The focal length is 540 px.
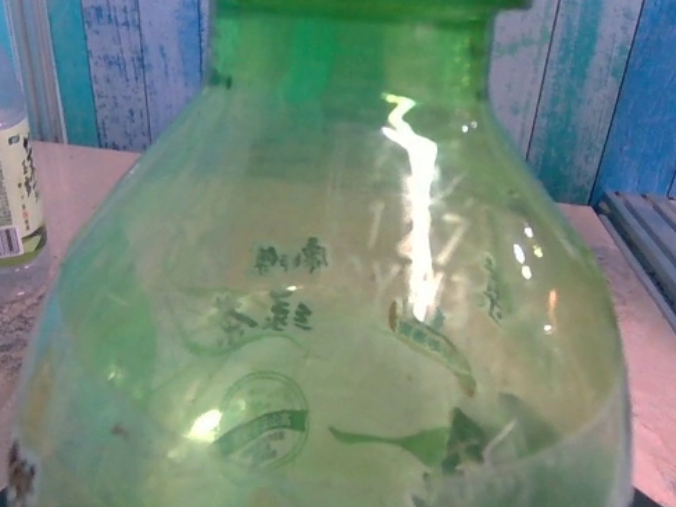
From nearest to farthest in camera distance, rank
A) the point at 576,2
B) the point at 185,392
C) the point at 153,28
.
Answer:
the point at 185,392
the point at 576,2
the point at 153,28

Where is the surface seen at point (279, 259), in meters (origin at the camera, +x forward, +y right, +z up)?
(0.065, -0.007, -0.001)

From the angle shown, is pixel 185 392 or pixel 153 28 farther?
pixel 153 28

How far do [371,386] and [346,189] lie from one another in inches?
0.96

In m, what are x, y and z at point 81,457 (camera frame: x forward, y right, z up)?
(0.057, -0.027, -0.022)

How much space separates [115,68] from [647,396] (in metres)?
0.682

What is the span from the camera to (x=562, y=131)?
2.041ft

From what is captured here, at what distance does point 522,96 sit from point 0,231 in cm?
53.2

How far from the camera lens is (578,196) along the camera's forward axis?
652 millimetres

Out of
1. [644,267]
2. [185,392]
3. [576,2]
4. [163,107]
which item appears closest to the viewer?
[185,392]

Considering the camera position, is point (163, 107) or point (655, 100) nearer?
point (655, 100)

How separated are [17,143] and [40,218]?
56 millimetres

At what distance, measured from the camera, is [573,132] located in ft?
2.037

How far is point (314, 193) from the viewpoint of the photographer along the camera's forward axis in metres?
0.068

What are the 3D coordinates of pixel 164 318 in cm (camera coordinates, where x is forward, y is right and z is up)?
(6.2, -2.0, -0.8)

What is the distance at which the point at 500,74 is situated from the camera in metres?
0.606

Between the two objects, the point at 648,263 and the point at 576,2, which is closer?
the point at 648,263

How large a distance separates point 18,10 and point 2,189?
1.558ft

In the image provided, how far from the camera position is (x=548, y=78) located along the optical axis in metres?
0.599

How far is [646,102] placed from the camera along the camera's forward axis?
593 millimetres

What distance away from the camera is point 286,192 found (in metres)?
0.068

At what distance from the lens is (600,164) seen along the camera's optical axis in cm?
63.2
